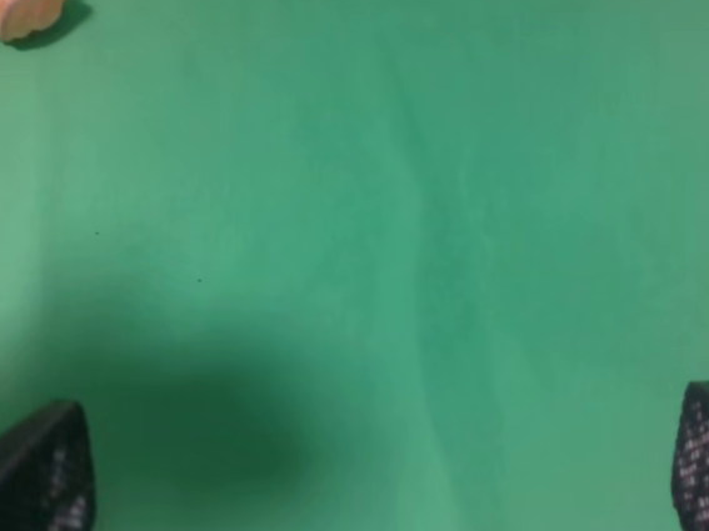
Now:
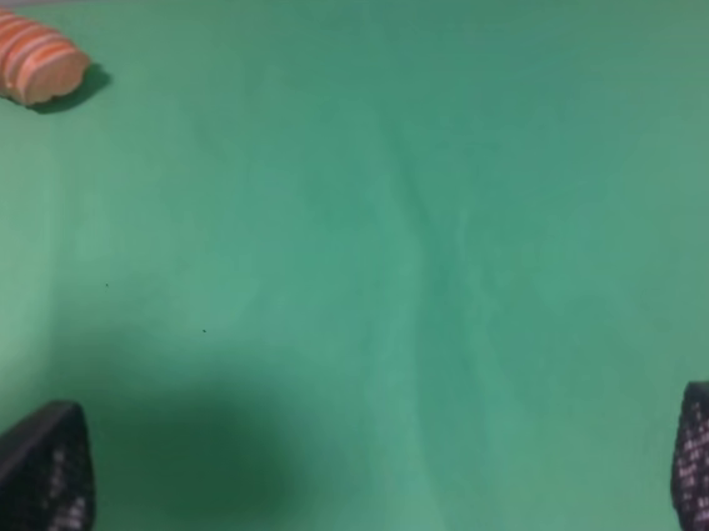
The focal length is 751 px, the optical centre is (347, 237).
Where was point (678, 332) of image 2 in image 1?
[694, 279]
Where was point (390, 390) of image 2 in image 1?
[396, 343]
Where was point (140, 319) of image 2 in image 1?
[134, 271]
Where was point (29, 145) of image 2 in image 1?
[9, 85]
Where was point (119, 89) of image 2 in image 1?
[101, 20]
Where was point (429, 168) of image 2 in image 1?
[433, 105]
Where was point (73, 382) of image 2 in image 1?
[67, 339]
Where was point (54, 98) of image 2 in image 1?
[33, 33]
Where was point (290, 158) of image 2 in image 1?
[286, 96]
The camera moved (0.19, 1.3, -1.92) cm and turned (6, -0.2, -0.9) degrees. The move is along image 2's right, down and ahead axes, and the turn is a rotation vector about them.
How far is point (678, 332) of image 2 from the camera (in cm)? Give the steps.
Match in image 1: (694, 279)
Lens distortion: small
With the camera's turn undone = (694, 279) rotated by (-6, 0.2, 0.9) degrees = (700, 364)
Parallax in y = 364 - 332 = 32 px
Pixels from centre = 364 - 237 = 127 px
Depth = (focal length × move down - pixels from centre × move ahead) / parallax = (751 × 1.3 - 127 × (-1.92)) / 32 = (976.3 - (-243.84)) / 32 = 1220.14 / 32 = 38.1 cm
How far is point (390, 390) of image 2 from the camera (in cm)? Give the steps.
Match in image 1: (396, 343)
Lens distortion: small
With the camera's turn undone = (396, 343) rotated by (-6, 0.2, 0.9) degrees = (397, 426)
Parallax in y = 426 - 390 = 36 px
Pixels from centre = 426 - 237 = 189 px
Depth = (focal length × move down - pixels from centre × move ahead) / parallax = (751 × 1.3 - 189 × (-1.92)) / 36 = (976.3 - (-362.88)) / 36 = 1339.18 / 36 = 37.2 cm
